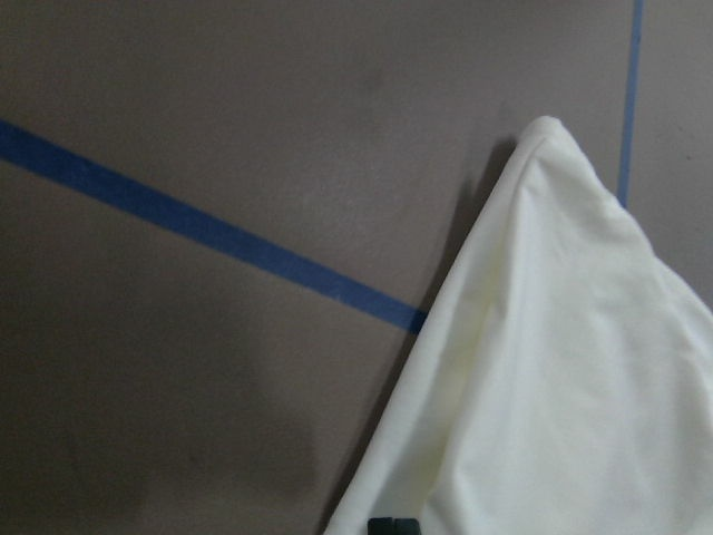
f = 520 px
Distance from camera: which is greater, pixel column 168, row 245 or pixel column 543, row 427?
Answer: Pixel column 543, row 427
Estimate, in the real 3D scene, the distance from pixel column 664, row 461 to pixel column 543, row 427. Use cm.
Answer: 9.6 cm
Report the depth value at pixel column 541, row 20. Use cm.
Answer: 28.6 cm
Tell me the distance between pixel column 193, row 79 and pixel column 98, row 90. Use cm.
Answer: 3.0 cm
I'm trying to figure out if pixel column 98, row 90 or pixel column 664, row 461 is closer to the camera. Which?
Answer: Pixel column 98, row 90
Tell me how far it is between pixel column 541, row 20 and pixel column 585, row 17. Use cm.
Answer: 4.7 cm
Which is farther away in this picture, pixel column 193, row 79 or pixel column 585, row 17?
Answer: Pixel column 585, row 17
